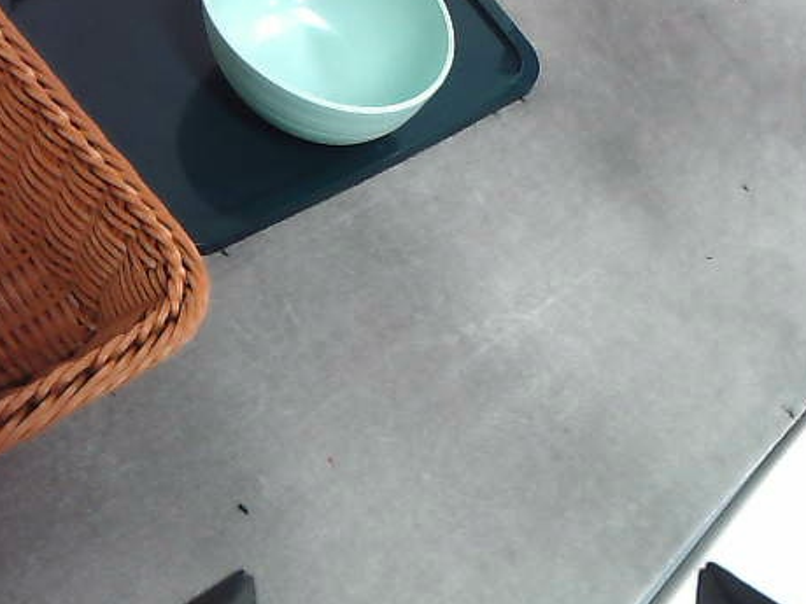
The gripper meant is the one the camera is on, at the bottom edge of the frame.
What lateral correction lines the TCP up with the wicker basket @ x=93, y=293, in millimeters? left: 157
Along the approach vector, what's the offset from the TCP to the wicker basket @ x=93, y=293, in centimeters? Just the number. 21.4
